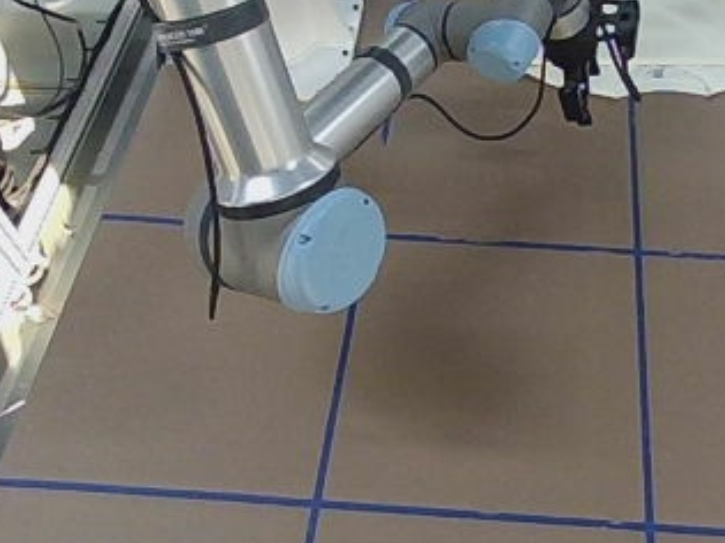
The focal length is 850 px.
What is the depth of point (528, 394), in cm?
110.9
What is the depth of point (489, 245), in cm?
124.9
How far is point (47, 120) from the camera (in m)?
2.387
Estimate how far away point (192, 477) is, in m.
1.040
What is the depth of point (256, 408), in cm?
109.2
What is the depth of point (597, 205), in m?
1.292
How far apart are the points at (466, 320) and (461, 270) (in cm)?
8.5
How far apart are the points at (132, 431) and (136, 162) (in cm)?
45.9
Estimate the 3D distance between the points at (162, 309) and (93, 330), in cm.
9.2
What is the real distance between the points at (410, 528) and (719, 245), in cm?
60.4
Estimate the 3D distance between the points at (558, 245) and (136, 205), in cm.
63.6
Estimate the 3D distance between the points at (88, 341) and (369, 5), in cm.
77.1
